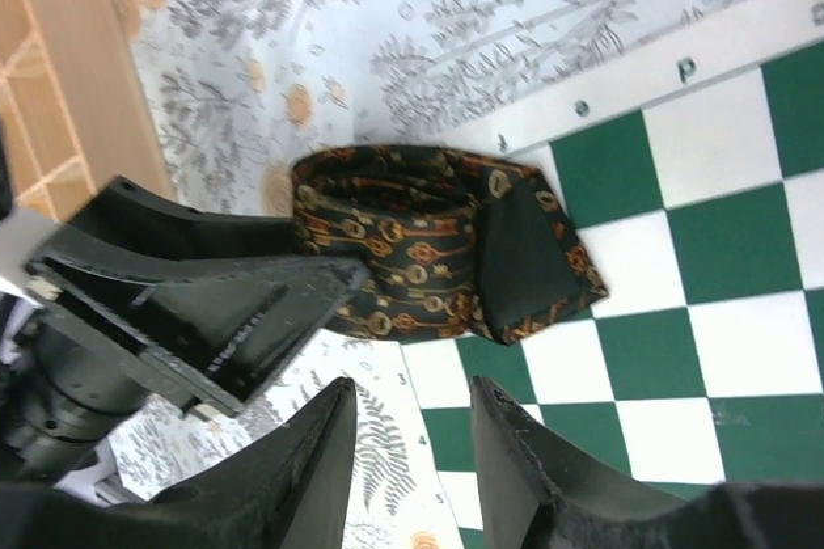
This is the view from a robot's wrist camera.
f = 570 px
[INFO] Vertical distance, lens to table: 21.8 centimetres
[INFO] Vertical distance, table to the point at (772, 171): 0.0 centimetres
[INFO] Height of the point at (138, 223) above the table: 9.1 centimetres
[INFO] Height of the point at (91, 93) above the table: 3.6 centimetres
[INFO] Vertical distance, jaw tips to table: 11.5 centimetres
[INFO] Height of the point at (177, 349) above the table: 11.4 centimetres
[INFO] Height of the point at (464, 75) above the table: 0.0 centimetres
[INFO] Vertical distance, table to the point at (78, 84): 4.3 centimetres
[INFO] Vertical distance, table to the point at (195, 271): 10.3 centimetres
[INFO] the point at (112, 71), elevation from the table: 1.7 centimetres
